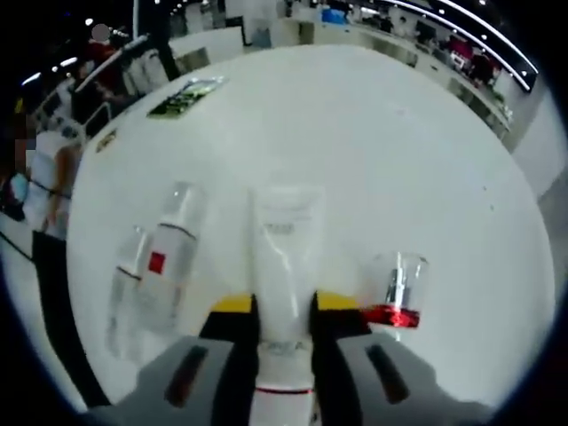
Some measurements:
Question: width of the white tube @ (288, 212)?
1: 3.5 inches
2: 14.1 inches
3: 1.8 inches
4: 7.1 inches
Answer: 3

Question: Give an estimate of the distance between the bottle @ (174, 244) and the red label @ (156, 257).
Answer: 0.7 inches

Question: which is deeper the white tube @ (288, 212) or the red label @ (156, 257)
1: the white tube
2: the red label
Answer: 1

